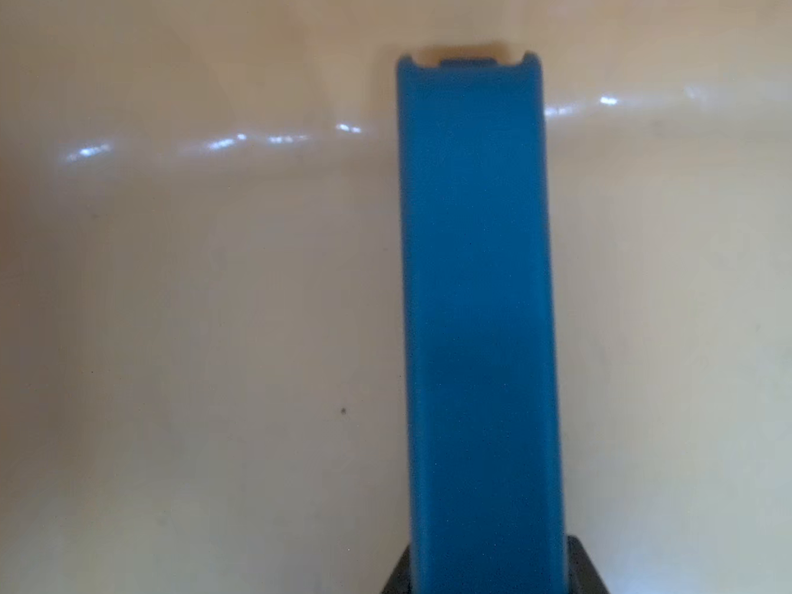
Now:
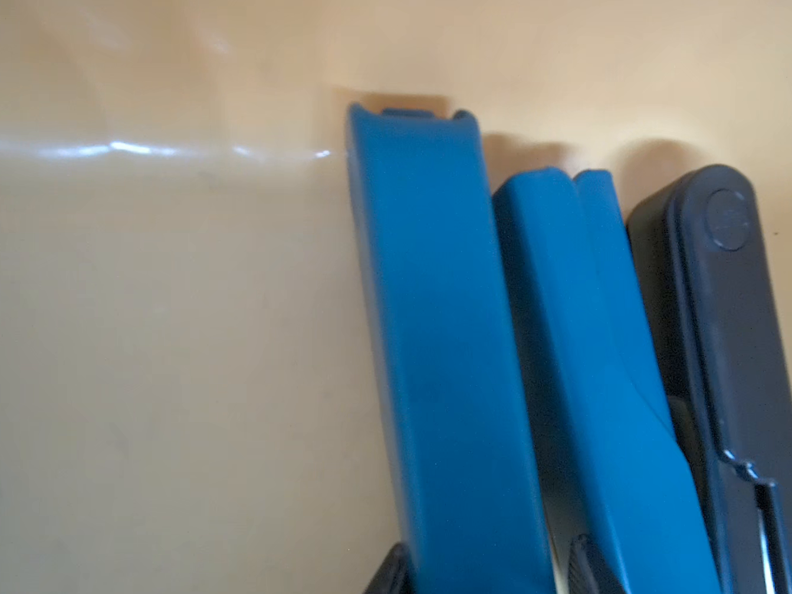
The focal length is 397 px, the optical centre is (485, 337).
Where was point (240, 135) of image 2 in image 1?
[783, 70]
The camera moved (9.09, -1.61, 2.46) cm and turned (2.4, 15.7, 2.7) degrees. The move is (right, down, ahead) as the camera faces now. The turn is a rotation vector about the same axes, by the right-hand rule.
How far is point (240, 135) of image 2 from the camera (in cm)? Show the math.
Same point in image 1: (783, 70)
Lens distortion: small, but non-square pixels can throw off triangulation
Depth ≈ 8.4 cm
